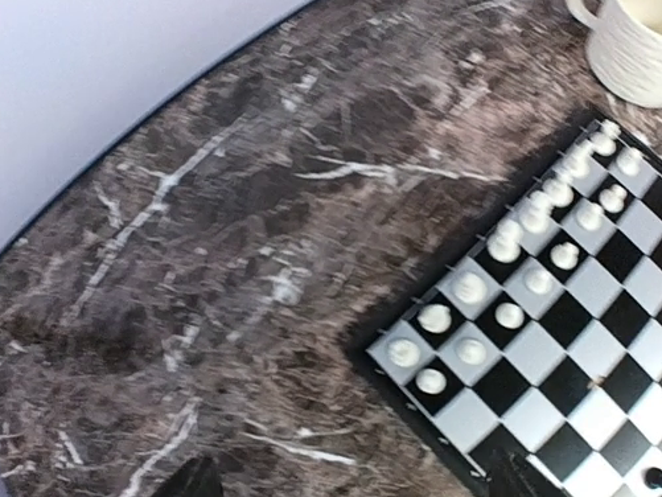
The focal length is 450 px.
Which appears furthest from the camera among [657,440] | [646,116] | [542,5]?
[542,5]

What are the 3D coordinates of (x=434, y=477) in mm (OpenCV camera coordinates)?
(70, 159, 282)

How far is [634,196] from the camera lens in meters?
0.286

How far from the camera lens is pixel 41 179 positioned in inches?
17.38

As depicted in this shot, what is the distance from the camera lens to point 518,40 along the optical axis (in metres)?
0.368

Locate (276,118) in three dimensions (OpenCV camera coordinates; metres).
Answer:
(-0.050, -0.119, 0.403)

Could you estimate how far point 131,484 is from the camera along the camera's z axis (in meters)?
0.333

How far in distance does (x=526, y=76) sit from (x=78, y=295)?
0.471 meters

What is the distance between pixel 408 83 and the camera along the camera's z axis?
38.0 cm

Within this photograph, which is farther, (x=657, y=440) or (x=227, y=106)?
(x=227, y=106)

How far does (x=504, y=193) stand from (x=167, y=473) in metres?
0.353

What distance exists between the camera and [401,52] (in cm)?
39.4

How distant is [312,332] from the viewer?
0.336 metres

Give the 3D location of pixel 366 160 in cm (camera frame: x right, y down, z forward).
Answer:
(2.9, -7.2, 36.7)

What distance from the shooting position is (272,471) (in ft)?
1.018

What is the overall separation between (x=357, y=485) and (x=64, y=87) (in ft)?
1.448

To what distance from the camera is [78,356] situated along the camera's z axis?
0.383 m

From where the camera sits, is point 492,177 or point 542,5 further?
point 542,5

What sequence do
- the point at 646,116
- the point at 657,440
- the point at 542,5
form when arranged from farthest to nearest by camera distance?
the point at 542,5
the point at 646,116
the point at 657,440

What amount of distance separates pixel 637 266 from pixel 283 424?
0.283 m

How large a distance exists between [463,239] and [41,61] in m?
0.404

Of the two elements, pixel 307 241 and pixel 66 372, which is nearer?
pixel 307 241

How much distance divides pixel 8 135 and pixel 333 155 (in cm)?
33.7
